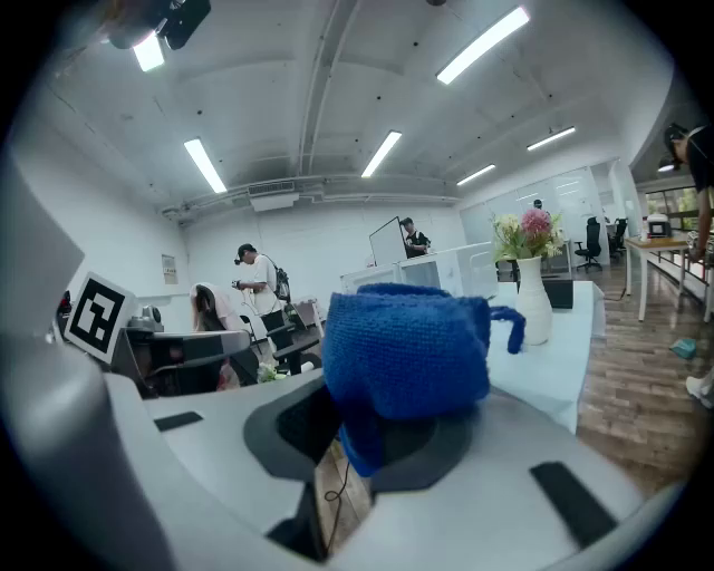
Question: Is it the point at (x=328, y=151) or the point at (x=422, y=171) that's closer to the camera? Use a full sentence.
Answer: Of the point at (x=328, y=151) and the point at (x=422, y=171), the shallower in depth is the point at (x=328, y=151).

Question: Check which of the point at (x=392, y=360) and the point at (x=216, y=268) is farther from the camera. Use a full sentence.
Answer: Between the point at (x=392, y=360) and the point at (x=216, y=268), the more distant from the lens is the point at (x=216, y=268).

Question: Estimate the distance between the camera and the point at (x=403, y=166). Report lengths in m. Use a full sentence.
Answer: The distance from the camera to the point at (x=403, y=166) is 4.43 meters.

Question: which one closer to camera, the point at (x=309, y=233) or the point at (x=350, y=134)? Use a full sentence.
Answer: Of the point at (x=309, y=233) and the point at (x=350, y=134), the camera is closer to the point at (x=350, y=134).

